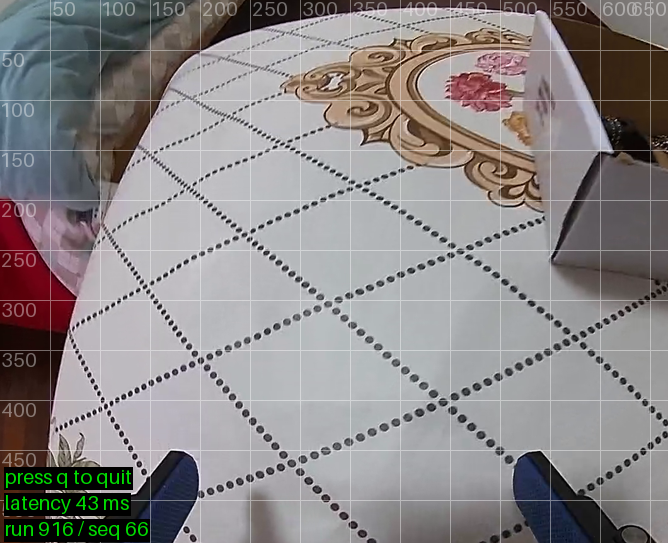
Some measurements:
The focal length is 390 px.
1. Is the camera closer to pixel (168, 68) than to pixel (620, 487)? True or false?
False.
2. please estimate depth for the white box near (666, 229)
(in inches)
4.3
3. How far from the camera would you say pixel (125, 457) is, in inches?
5.9
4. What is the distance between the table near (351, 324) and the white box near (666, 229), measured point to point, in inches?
5.5
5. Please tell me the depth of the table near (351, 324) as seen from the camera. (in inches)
6.3
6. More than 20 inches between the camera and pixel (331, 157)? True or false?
False.
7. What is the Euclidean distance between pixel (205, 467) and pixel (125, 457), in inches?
1.9
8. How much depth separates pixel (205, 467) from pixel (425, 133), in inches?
2.7
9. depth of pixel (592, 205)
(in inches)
4.5
